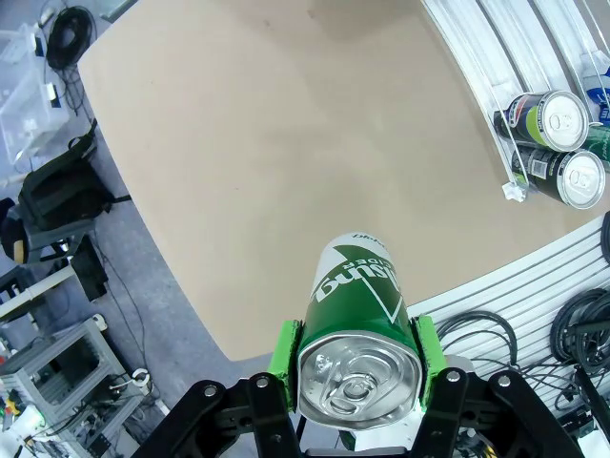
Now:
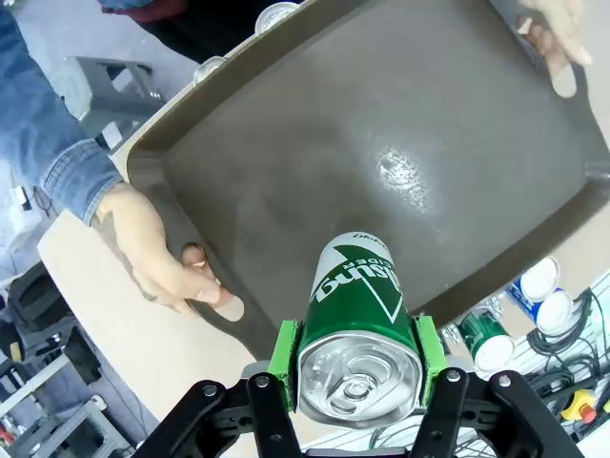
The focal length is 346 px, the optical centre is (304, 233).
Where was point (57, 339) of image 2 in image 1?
[65, 248]
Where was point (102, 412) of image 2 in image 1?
[101, 333]
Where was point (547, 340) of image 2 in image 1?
out of view
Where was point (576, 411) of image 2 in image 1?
out of view
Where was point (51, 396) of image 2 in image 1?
[50, 315]
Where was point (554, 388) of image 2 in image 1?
out of view
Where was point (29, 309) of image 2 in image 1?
[41, 203]
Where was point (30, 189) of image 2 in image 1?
[61, 87]
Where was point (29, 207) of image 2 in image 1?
[57, 105]
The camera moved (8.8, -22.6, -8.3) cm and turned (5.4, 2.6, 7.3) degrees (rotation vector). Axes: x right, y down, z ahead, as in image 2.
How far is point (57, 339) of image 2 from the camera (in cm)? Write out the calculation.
In image 1: (65, 248)
Lens distortion: too large to triangulate
Estimated depth ≈ 166.3 cm
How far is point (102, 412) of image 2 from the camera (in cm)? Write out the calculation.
In image 1: (101, 333)
Lens distortion: too large to triangulate
Estimated depth ≈ 181.3 cm
